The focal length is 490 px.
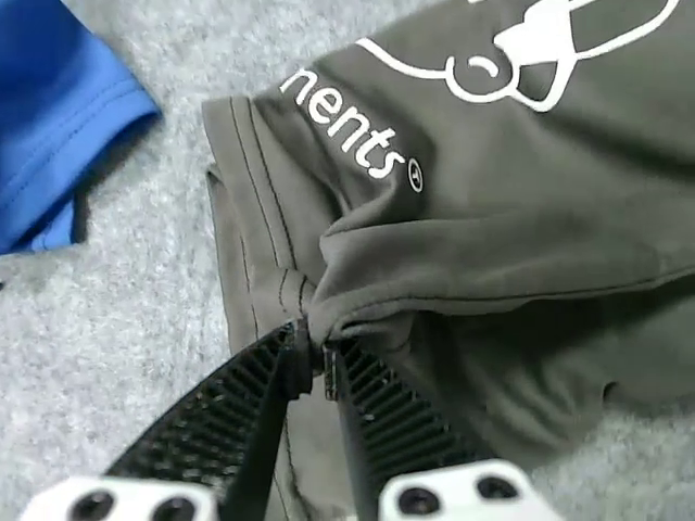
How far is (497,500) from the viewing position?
7.3 centimetres

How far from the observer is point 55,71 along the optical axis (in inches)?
8.28

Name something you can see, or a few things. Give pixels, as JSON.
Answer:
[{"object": "olive shirt", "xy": [489, 217]}]

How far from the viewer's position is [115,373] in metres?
0.211

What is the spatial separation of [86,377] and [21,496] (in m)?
0.059

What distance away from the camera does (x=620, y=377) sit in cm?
16.3

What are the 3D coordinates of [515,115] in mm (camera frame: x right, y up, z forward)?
(61, 47, 167)

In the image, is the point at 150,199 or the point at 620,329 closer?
the point at 620,329

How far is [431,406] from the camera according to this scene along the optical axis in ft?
0.313

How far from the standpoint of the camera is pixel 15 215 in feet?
0.694

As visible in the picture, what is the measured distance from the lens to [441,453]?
8.4cm

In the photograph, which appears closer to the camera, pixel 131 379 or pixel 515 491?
pixel 515 491

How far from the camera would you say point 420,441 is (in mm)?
87

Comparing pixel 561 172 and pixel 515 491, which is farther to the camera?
pixel 561 172

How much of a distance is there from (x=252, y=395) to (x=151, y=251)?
13.5cm

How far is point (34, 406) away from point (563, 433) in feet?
0.697

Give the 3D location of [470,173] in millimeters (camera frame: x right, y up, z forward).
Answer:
(46, 27, 164)

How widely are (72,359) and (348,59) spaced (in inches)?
6.69
